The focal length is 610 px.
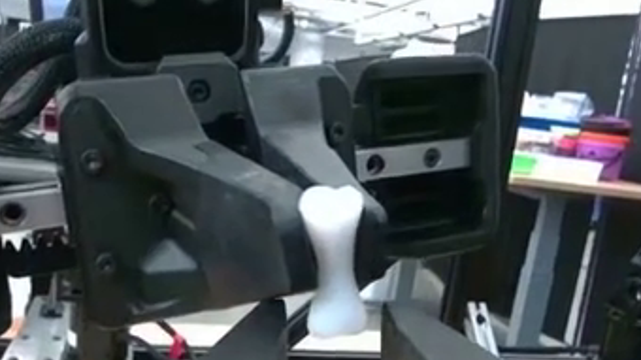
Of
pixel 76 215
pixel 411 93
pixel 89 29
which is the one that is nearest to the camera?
pixel 76 215

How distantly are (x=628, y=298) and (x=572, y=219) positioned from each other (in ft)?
6.092

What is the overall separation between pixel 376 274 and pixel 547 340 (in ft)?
8.578

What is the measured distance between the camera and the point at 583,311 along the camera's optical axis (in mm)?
2486

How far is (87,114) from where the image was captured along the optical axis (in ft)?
0.443

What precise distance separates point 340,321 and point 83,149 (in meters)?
0.075

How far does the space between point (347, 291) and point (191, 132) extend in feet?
0.197

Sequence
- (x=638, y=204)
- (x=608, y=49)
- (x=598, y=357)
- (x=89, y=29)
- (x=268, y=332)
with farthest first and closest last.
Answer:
1. (x=608, y=49)
2. (x=638, y=204)
3. (x=598, y=357)
4. (x=89, y=29)
5. (x=268, y=332)

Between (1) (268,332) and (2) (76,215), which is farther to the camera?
(2) (76,215)

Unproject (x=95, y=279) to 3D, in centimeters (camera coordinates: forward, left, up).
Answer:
(13.9, 5.3, -2.3)

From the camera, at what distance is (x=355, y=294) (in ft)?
0.317

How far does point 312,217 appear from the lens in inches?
3.72

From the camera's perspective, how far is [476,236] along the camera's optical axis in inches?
7.79

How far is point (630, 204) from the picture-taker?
237.8cm

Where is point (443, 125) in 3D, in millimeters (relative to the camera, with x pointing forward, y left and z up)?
(200, -39, 17)

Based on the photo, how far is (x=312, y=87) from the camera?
0.515ft

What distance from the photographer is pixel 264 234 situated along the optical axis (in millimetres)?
101

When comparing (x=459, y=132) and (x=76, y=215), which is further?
(x=459, y=132)

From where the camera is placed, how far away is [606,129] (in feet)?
7.563

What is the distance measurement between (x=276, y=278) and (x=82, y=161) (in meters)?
0.061

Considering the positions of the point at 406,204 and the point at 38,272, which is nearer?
the point at 38,272

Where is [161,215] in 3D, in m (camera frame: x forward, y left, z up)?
(0.143, 0.038, -0.009)

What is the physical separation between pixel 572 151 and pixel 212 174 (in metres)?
2.397
